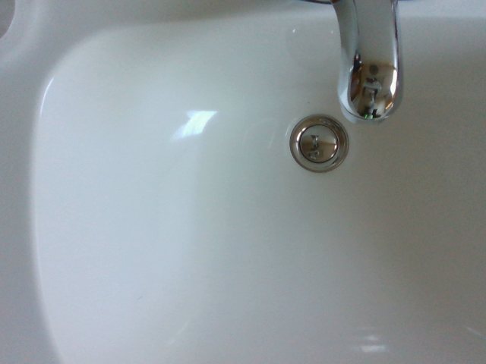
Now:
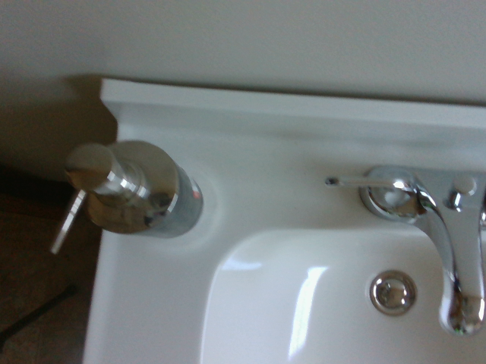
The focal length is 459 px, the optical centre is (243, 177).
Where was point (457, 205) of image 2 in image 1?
out of view
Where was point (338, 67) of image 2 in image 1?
out of view
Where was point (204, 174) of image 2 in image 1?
out of view
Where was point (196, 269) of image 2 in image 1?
[10, 92]
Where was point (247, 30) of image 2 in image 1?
out of view
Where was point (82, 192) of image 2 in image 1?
out of view
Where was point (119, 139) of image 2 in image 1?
out of view
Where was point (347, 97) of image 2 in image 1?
out of view
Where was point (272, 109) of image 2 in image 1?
out of view
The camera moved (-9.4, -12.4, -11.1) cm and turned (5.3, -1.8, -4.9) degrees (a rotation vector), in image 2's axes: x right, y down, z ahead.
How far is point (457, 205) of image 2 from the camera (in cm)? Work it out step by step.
Same point in image 1: out of view, so can't triangulate
Depth by eye ≈ 38.0 cm
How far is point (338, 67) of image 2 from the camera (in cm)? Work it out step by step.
Same point in image 1: out of view, so can't triangulate
Depth by eye ≈ 33.7 cm
